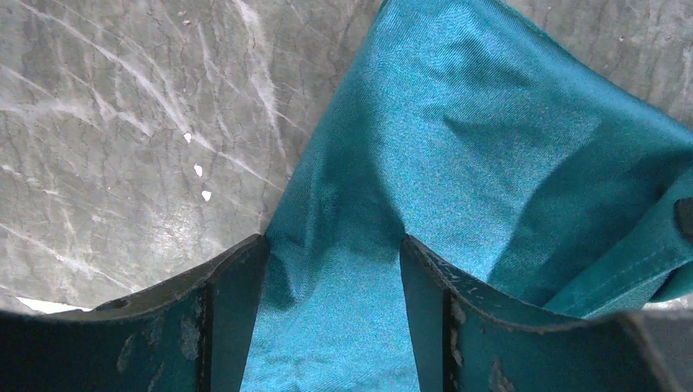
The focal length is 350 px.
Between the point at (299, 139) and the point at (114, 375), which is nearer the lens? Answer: the point at (114, 375)
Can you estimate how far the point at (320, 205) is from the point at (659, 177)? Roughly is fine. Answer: I get 6 inches.
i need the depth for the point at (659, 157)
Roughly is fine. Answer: The depth is 6 inches.
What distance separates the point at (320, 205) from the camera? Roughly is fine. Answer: About 6 inches.
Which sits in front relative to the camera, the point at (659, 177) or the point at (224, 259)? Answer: It's the point at (224, 259).
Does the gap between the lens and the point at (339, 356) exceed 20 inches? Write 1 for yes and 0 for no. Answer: 0
